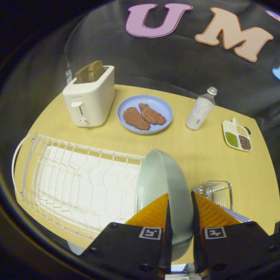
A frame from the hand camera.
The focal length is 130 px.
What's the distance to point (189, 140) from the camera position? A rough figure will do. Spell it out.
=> Four hundred seventeen millimetres.
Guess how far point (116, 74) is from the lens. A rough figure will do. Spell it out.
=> Six hundred ninety-nine millimetres.
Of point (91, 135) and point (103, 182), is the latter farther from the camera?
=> Nope.
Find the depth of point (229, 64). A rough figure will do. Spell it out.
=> Four hundred twelve millimetres.
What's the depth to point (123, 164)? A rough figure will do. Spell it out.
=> Three hundred fifty-three millimetres.
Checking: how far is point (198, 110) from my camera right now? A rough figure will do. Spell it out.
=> Three hundred sixty-six millimetres.
